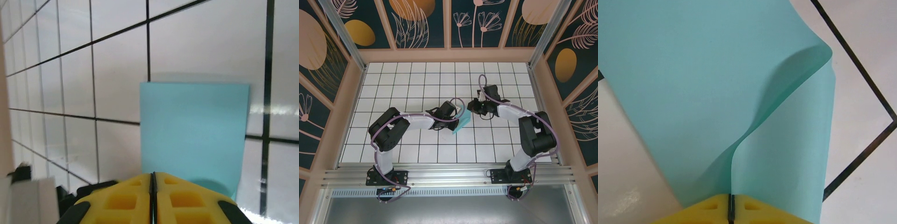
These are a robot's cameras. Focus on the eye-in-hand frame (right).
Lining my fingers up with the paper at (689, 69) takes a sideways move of 0.019 m to the left.
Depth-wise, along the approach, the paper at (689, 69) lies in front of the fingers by 0.031 m.
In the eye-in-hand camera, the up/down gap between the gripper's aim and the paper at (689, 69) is 0.049 m up.
